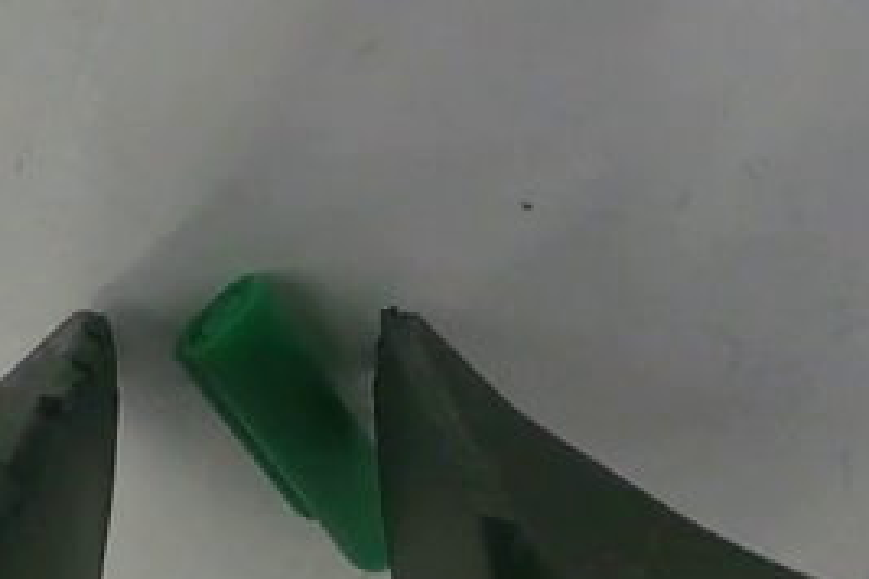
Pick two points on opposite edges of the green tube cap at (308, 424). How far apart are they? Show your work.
Physical size ~ 1.2 cm
Opposite edges: (256, 460), (343, 402)
Size in pixels = sqrt((343 - 256)**2 + (460 - 402)**2) = 105 px
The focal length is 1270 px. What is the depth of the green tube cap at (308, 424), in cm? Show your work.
Distance = focal length * physical size / size in pixels = 1270 * 1.2 / 105 = 14.5 cm
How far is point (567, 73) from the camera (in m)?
0.136
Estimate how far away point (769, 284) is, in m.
0.148
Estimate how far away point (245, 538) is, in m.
0.167
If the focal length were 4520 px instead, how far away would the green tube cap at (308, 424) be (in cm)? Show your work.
Distance = focal length * physical size / size in pixels = 4520 * 1.2 / 105 = 51.7 cm
